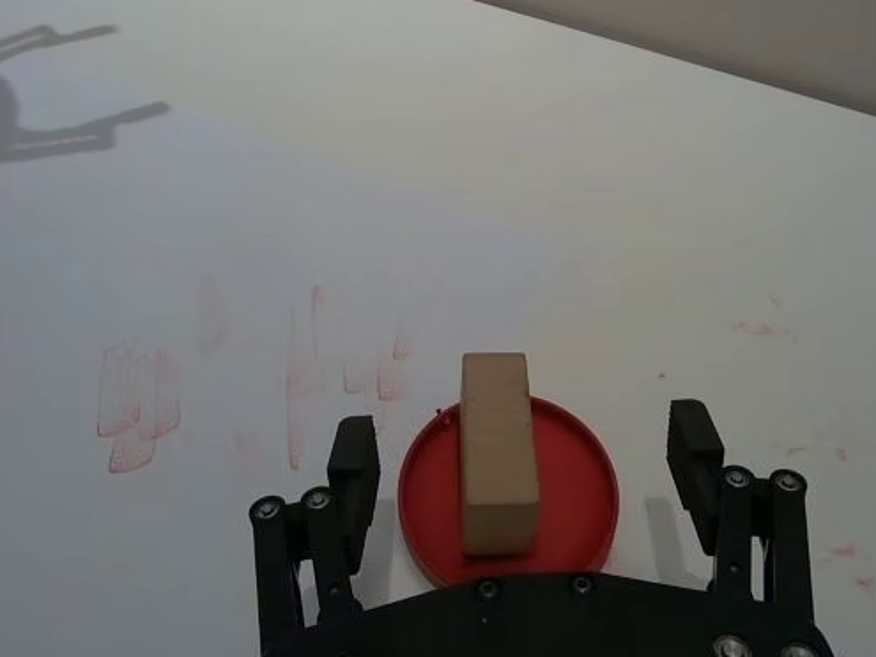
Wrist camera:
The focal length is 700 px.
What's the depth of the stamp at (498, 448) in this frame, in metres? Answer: It's 0.178 metres away.
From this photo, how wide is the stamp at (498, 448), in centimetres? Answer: It's about 1.9 centimetres across.
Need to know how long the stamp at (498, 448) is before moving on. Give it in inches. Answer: 2.1 inches end to end.
